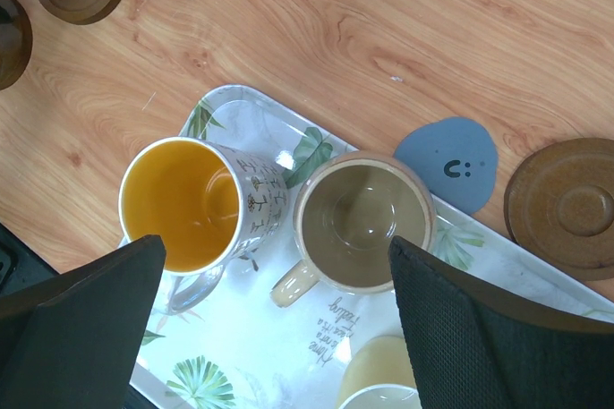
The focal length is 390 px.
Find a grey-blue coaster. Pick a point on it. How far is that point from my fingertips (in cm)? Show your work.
Where the fingertips would meet: pixel (271, 242), depth ≈ 14.9 cm
Grey-blue coaster: pixel (447, 149), depth ≈ 31.9 cm
Forward = object depth − fingertip depth = 31.9 − 14.9 = 17.0 cm
Right of the fingertips ≈ 13.9 cm
Down from the fingertips ≈ -5.4 cm
Distance = √(forward² + right² + down²) = √(17.0² + 13.9² + (-5.4)²) = 22.6 cm
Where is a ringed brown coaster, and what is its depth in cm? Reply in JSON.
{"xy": [587, 194], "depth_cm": 29.3}
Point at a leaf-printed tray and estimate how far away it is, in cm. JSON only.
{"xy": [244, 353], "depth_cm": 36.2}
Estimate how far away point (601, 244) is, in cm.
29.1
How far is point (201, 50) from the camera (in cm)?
36.8
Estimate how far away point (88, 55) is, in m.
0.396
